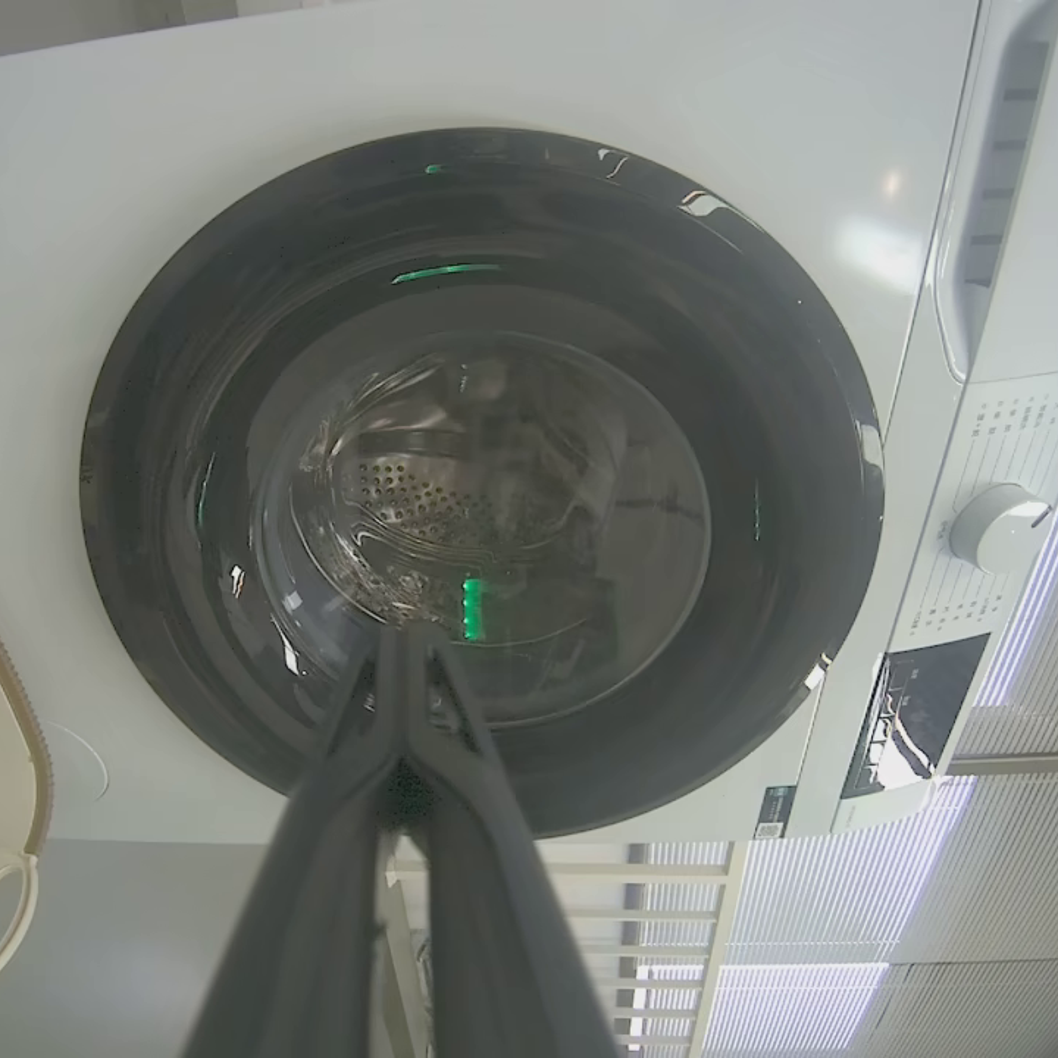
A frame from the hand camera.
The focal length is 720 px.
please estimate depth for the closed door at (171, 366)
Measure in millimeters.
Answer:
389 mm.
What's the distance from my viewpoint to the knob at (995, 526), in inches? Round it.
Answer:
17 in.
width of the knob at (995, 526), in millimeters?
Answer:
52 mm.
